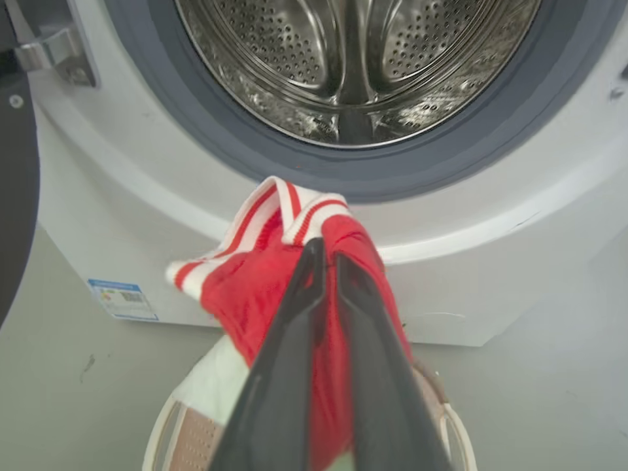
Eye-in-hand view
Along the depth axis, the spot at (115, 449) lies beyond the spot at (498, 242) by 110 mm.
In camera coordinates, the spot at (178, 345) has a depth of 535 mm.
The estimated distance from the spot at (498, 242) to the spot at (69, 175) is 424 mm.
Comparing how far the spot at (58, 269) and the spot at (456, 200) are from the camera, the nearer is the spot at (456, 200).
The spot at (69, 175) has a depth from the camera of 305 mm.
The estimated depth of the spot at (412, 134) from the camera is 355 mm.
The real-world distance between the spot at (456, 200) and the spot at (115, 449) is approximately 530 mm.
